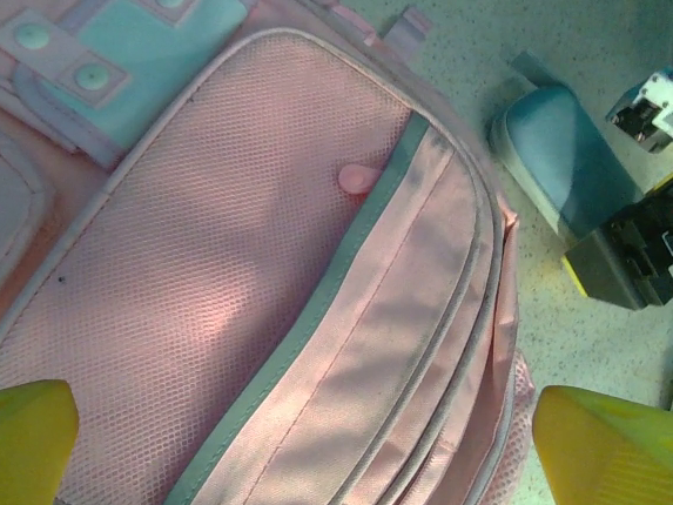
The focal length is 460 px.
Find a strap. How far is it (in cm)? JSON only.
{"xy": [405, 36], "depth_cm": 36.2}
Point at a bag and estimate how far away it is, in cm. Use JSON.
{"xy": [271, 311], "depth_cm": 18.8}
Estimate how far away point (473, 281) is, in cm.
20.4
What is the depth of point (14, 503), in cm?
7.6
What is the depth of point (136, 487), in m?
0.164
